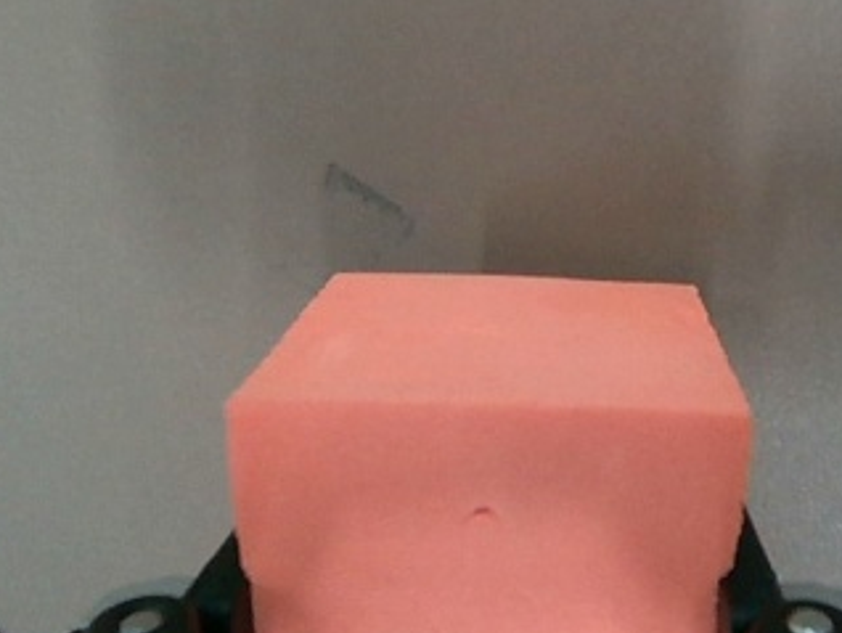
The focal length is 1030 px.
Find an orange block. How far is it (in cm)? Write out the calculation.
Position in the image: (491, 470)
Edges: (239, 537), (734, 537)
Apparent size = 734 - 239 = 495 px
Actual size ~ 5.9 cm
Distance from the camera = focal length * actual size / apparent size = 1030 * 5.9 / 495 = 12.3 cm
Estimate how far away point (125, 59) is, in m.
0.200
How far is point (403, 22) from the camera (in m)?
0.188
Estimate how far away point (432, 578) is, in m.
0.122
